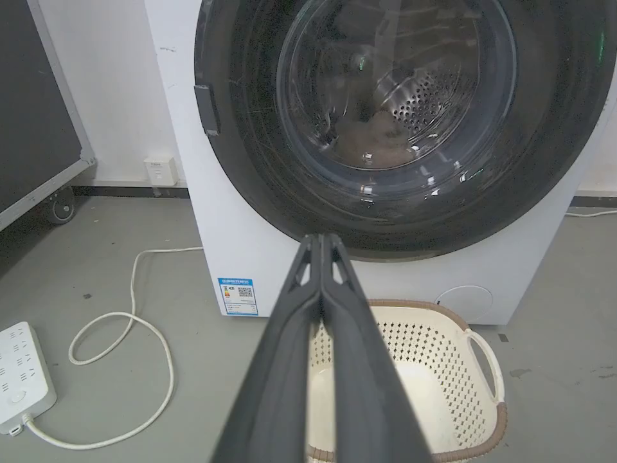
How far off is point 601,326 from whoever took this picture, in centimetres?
65.5 cm
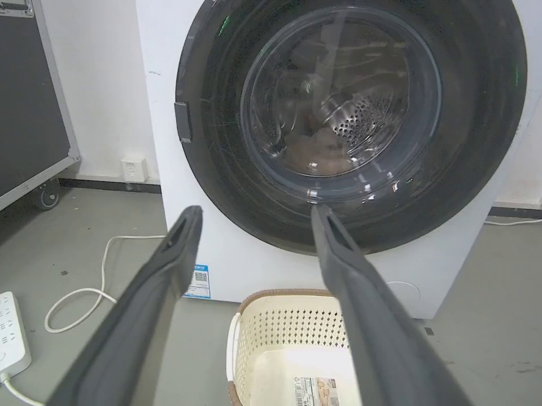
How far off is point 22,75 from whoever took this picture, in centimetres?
81.8 cm
